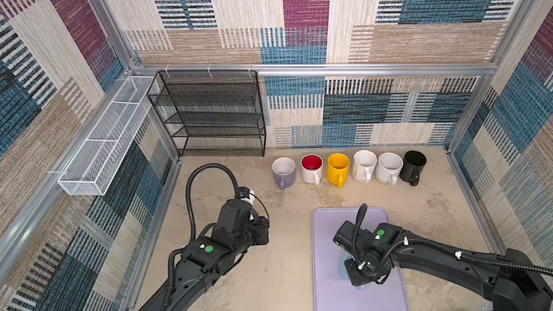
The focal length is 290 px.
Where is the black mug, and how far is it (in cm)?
(414, 160), 107.0 cm
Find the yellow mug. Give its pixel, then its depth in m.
(338, 163), 1.092 m
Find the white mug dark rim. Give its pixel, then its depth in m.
(311, 164), 1.109 m
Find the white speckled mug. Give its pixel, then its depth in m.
(390, 164), 1.111 m
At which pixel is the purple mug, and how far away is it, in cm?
(283, 167), 109.7 cm
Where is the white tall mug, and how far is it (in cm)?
(365, 160), 107.8 cm
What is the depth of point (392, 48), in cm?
93.3
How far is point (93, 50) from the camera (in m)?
0.803
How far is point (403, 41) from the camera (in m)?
0.917
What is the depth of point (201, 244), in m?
0.558
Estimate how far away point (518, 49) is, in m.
0.879
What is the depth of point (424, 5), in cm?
83.2
